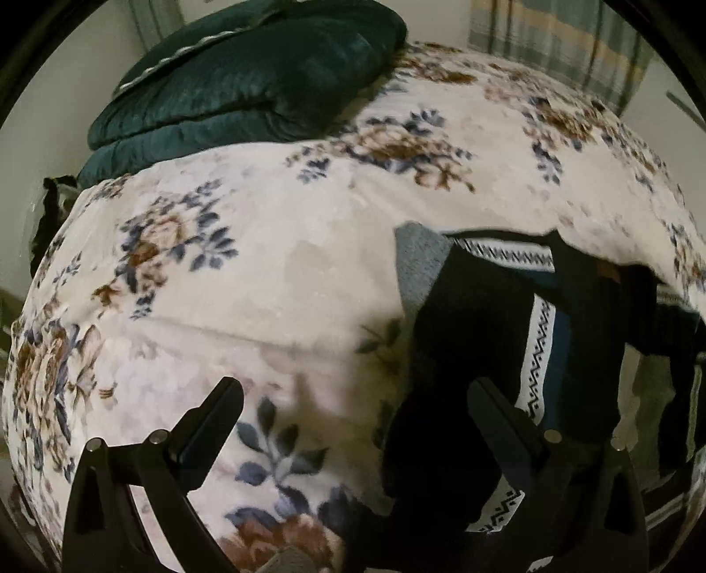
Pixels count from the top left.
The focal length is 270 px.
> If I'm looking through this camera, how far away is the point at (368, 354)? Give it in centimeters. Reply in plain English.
In camera coordinates, the point at (368, 354) has a depth of 17.8 centimeters.
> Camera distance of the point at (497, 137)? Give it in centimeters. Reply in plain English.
Along the camera's viewing axis, the point at (497, 137) is 29.4 centimeters out.
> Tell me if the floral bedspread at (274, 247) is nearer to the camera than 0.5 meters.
yes
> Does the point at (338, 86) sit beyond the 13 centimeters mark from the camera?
yes
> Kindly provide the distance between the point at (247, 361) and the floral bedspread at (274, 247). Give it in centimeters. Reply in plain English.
The real-world distance between the point at (247, 361) and the floral bedspread at (274, 247) is approximately 10.0 centimeters.
